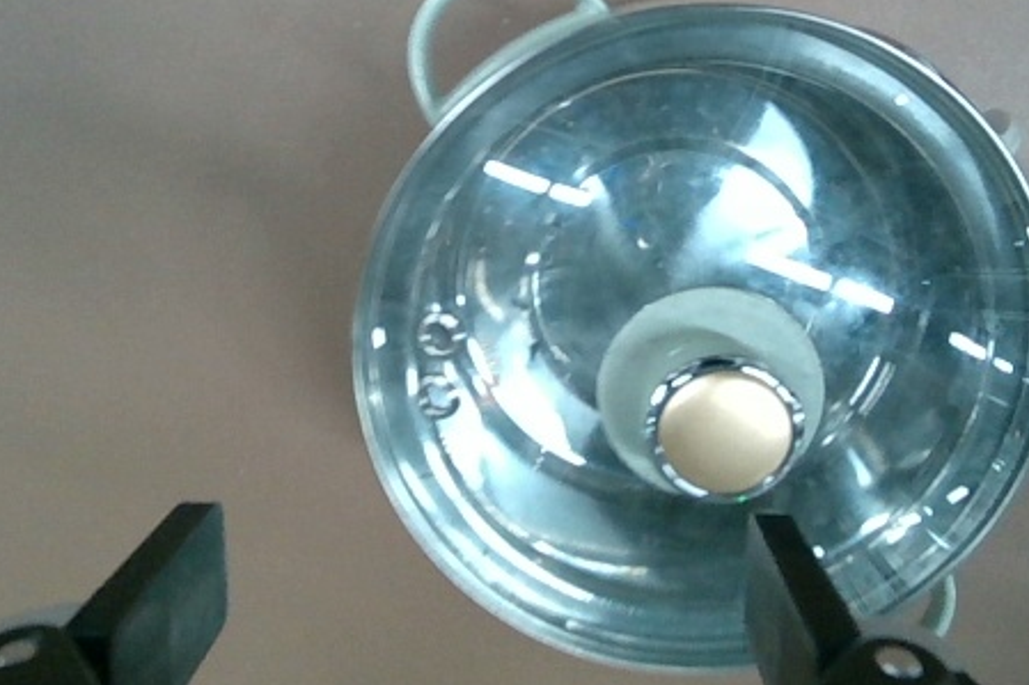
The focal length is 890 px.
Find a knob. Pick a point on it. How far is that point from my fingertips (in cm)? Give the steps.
Where the fingertips would meet: pixel (487, 558), depth ~ 16.4 cm
Knob: pixel (725, 431), depth ~ 24.5 cm
Ahead = object depth - fingertip depth = 24.5 - 16.4 = 8.1 cm
Right of the fingertips ~ 6.1 cm
Down from the fingertips ~ -0.5 cm
Distance = sqrt(ahead**2 + right**2 + down**2) = sqrt(8.1**2 + 6.1**2 + (-0.5)**2) = 10.2 cm
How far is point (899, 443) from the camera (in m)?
0.335
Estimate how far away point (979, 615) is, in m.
0.464
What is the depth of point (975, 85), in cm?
41.3
